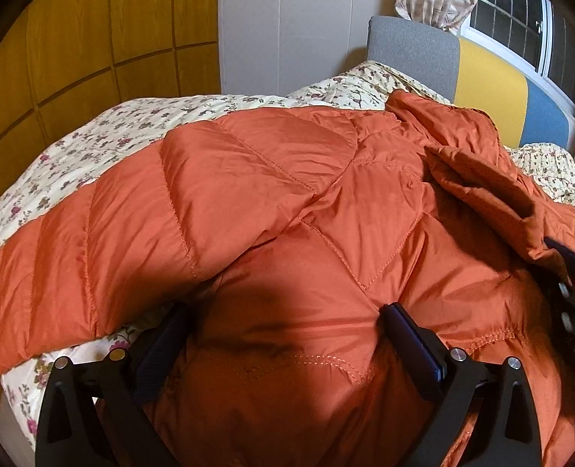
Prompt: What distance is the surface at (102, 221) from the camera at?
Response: Around 11.6 cm.

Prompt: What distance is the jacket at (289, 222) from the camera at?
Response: Around 11.6 cm.

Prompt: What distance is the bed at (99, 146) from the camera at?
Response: Around 29.3 cm.

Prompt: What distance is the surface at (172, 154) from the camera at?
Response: Around 15.3 cm.

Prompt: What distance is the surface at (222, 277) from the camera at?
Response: Around 10.4 cm.

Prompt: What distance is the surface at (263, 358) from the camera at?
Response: Around 8.2 cm.

